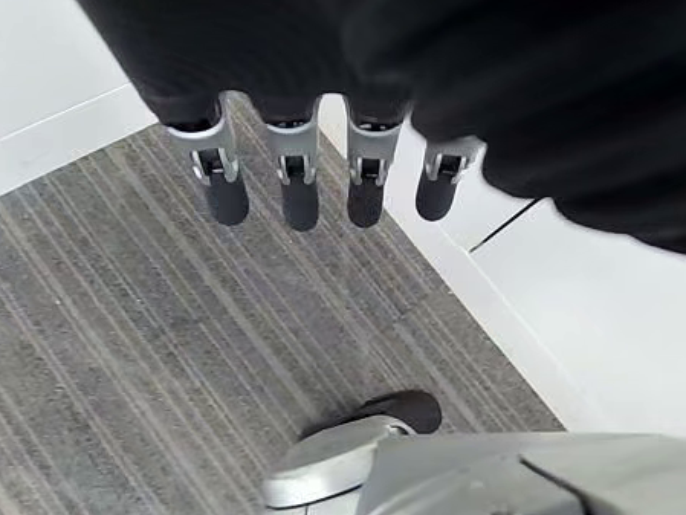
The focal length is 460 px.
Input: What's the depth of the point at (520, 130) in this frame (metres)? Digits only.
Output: 0.073
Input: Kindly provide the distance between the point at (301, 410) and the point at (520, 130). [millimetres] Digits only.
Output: 590
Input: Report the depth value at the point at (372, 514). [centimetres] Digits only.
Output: 15.8
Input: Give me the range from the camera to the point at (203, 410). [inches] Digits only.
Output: 23.6
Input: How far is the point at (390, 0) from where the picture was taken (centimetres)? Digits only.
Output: 5.9
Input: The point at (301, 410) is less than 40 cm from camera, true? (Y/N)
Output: N
